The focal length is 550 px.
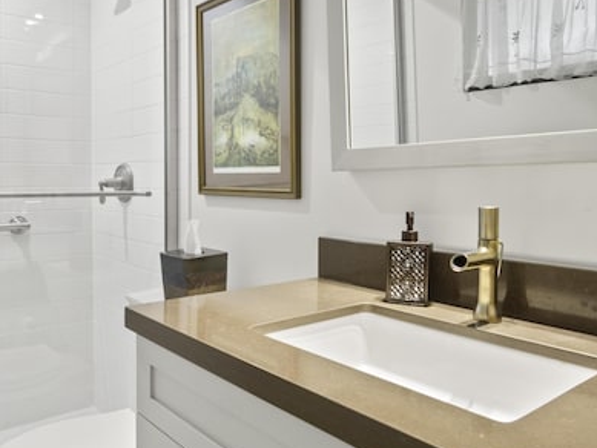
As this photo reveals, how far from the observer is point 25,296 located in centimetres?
184

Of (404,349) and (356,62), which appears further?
(356,62)

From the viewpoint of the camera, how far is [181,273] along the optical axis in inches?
60.3

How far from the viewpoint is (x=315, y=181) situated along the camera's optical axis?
145 cm

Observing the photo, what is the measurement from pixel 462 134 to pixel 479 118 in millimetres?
42

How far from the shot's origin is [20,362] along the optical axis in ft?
6.03

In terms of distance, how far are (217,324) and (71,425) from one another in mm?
900

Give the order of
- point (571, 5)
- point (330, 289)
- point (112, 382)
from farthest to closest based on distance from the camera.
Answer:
point (112, 382)
point (330, 289)
point (571, 5)

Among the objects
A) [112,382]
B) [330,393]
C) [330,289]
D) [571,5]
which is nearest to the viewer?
[330,393]

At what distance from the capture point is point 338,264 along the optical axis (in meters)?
1.34

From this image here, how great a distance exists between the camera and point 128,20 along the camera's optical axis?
197 cm

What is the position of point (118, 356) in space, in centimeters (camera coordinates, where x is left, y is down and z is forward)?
(67, 50, 202)

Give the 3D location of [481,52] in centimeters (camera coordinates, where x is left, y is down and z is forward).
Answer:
(-34, -33, 110)

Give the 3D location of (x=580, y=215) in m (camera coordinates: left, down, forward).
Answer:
(-0.46, -0.02, 0.99)

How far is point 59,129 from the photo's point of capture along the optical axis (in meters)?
1.87

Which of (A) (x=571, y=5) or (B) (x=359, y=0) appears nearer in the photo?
(A) (x=571, y=5)

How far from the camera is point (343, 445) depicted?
64cm

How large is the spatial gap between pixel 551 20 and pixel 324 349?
699 millimetres

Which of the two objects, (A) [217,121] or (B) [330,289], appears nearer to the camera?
(B) [330,289]

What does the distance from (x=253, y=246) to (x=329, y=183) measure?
1.19 ft

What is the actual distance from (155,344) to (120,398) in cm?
121

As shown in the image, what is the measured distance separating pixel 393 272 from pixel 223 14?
1.04 metres

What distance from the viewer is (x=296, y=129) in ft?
4.86
